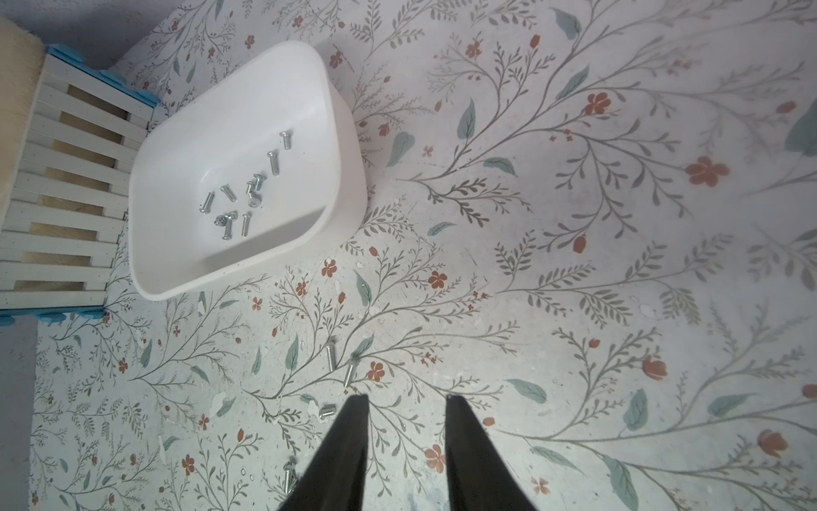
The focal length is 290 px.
**Question:** In the photo, does the screw at pixel column 211, row 196 appear to the left of the hand? (yes/no)
**Answer:** yes

**Question:** In the approach direction, what's the distance between the fingertips and the screw at pixel column 211, row 196?
**Answer:** about 26.0 cm

